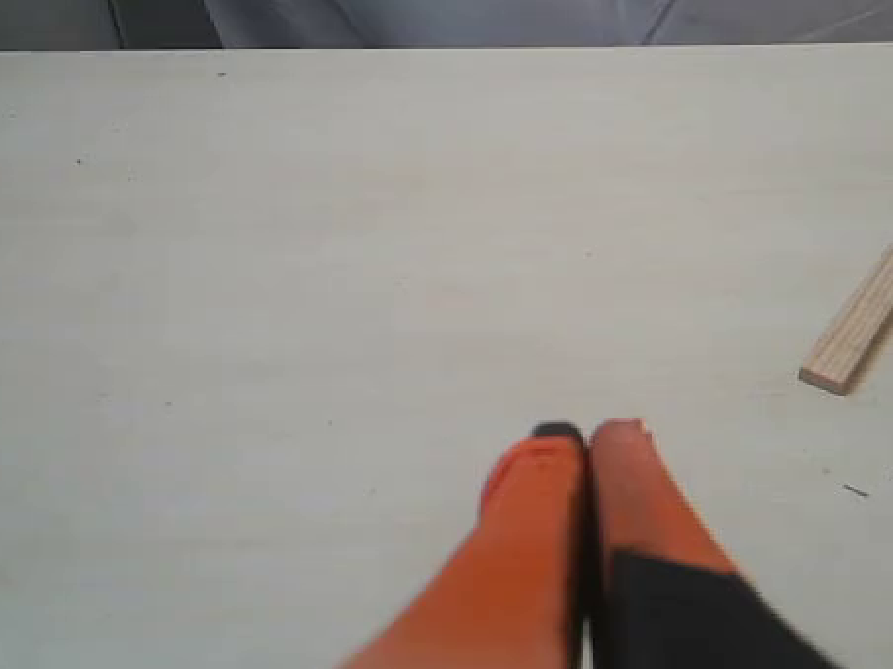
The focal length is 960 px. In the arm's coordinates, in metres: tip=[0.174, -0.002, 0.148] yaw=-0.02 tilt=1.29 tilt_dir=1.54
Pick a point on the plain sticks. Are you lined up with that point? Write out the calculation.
Plain sticks: pixel (862, 316)
Spot straight below the gripper: below the image
Offset right in the image ≈ 0.127 m
Offset up in the image ≈ 0.239 m
Image right, in the arm's axes = (cos(yaw), sin(yaw)) = (cos(-0.02), sin(-0.02)) = (1.000, -0.020)
Image up, in the arm's axes = (-sin(yaw), cos(yaw)) = (0.020, 1.000)
Move = offset right · image right + offset up · image up = 0.127 · (1.000, -0.020) + 0.239 · (0.020, 1.000) = (0.132, 0.236) m
New position = tip + move = (0.174, -0.002) + (0.132, 0.236) = (0.306, 0.234) m
Length of the move = √(0.132² + 0.236²) = 0.270 m
Lined up (within 0.02 m)? 0.270 ≥ 0.02, so no
